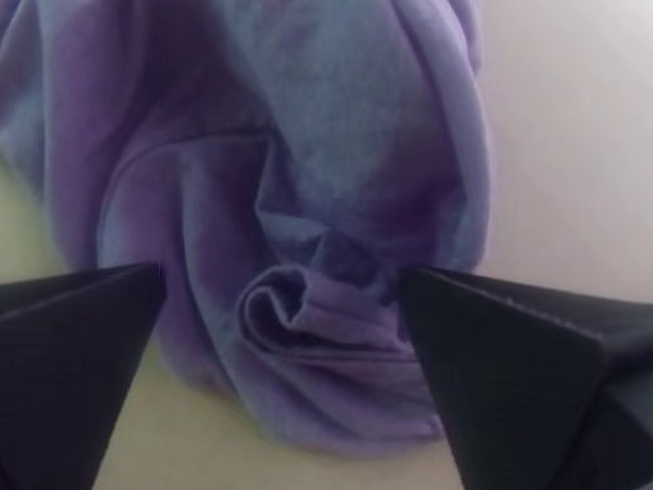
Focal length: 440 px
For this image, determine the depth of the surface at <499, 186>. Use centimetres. 18.9cm
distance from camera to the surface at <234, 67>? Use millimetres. 133mm
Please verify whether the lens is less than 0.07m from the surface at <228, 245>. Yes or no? No
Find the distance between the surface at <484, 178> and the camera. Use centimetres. 11.4cm
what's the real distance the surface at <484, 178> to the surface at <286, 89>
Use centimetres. 6.1cm
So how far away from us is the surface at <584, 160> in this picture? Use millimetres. 205mm
